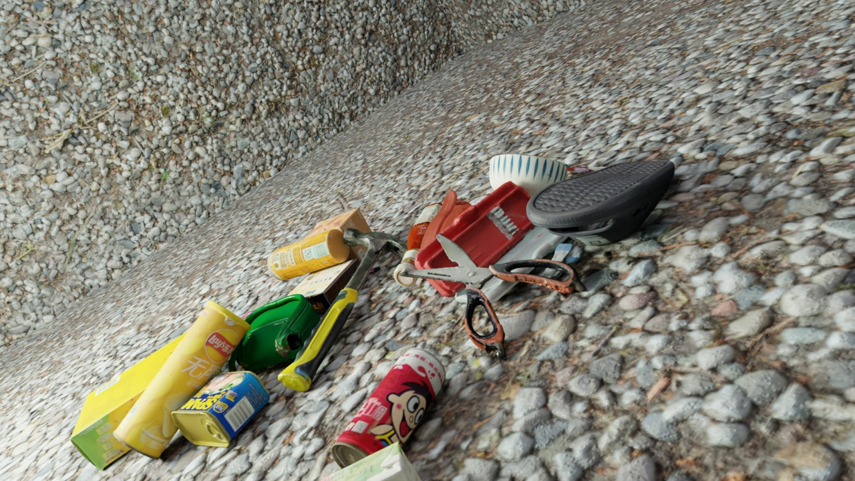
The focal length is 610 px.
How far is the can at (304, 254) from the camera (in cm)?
105.5
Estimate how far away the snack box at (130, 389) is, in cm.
96.0
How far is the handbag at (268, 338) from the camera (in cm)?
90.7
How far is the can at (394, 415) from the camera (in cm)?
59.6
